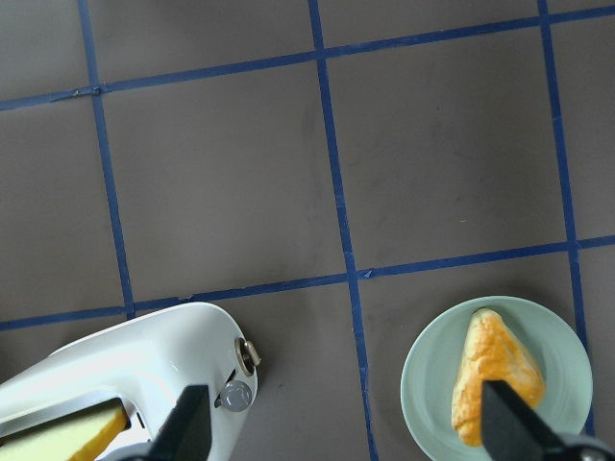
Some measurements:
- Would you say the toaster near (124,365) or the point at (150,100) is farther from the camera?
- The point at (150,100).
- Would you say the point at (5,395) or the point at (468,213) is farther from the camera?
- The point at (468,213).
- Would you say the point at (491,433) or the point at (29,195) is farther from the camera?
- The point at (29,195).
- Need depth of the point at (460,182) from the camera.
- Maybe 47.5cm.
